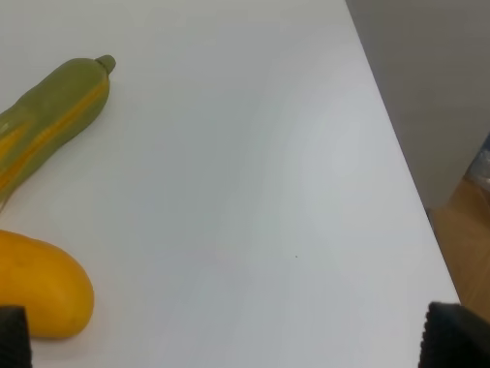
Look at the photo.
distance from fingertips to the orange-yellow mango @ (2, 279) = 0.27 m.
